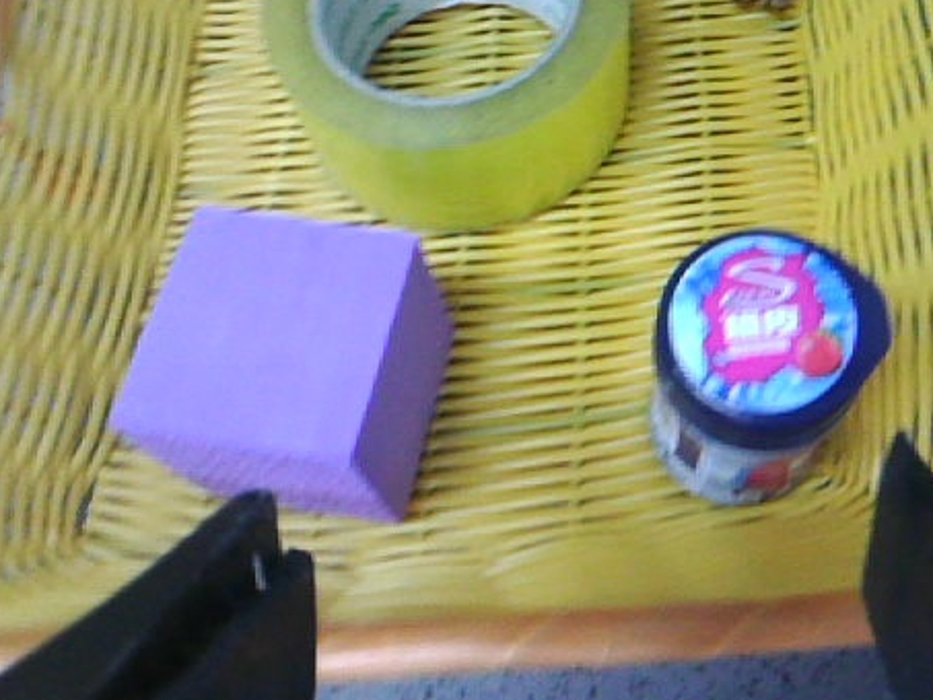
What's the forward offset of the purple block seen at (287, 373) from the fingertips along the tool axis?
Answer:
About 11.8 cm.
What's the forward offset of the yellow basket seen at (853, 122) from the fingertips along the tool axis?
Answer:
About 21.7 cm.
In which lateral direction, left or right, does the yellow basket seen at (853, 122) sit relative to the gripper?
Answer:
Should be right.
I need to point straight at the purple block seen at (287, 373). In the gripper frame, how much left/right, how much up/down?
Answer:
The alignment correction needed for the purple block seen at (287, 373) in the tool frame is 6.9 cm to the left and 3.4 cm down.
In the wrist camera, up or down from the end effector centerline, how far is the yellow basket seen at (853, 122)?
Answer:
Roughly 0.5 cm up.
